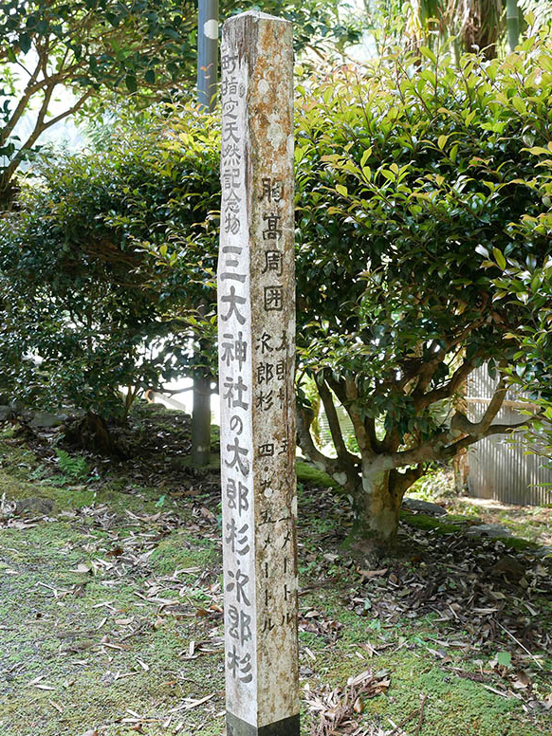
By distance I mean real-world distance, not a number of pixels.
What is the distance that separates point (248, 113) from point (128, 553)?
3.00 m

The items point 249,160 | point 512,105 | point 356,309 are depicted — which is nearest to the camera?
point 249,160

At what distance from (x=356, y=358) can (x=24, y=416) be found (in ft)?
16.6

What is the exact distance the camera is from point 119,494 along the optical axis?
5.56 m

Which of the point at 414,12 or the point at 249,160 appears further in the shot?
the point at 414,12

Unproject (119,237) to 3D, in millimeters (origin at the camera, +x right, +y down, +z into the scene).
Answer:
(-1161, -965, 5463)

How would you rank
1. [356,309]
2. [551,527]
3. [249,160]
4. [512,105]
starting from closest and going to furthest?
[249,160]
[512,105]
[356,309]
[551,527]

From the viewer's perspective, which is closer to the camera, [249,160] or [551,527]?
[249,160]

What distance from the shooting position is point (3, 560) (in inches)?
170

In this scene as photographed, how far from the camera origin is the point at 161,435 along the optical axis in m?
7.15

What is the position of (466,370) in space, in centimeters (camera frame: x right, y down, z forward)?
(101, 1, 394)

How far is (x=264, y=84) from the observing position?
247 centimetres

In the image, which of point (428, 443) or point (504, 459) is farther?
point (504, 459)

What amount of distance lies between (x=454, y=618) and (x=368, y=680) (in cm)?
76

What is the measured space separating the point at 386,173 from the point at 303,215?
2.42 ft

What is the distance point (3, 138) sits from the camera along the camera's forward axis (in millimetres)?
7560

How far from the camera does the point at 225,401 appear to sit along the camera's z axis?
264 centimetres

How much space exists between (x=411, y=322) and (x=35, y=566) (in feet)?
8.43

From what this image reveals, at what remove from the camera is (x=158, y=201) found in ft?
16.8

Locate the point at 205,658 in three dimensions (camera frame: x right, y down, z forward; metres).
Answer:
(-0.32, 1.33, 3.38)

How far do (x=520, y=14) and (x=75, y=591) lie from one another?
6.81 m

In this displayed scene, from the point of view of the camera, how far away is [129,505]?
5.39 metres

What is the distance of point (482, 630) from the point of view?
3603mm
